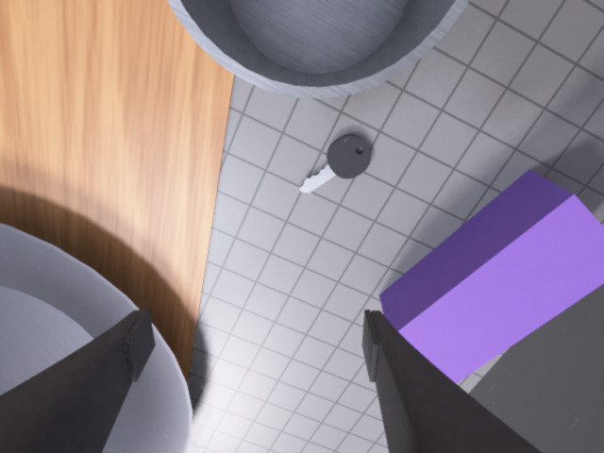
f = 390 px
> Kindly provide the distance between the key at (x=341, y=161) and the plate at (x=69, y=317).
19.3cm
> How much farther into the scene does the key at (x=341, y=161) lie than the spot at pixel (x=515, y=447)?
13.9cm
> Who is nearer to the camera, the block at (x=498, y=276) or the plate at (x=69, y=317)?
The block
> The spot at pixel (x=490, y=406) is how far from the camera?
129.3cm
> How much distance lies between the block at (x=498, y=276) and the spot at pixel (x=205, y=124), point to point?
15.9cm
> From where this photo was taken, how far away is the spot at pixel (x=182, y=421)?
25.4cm
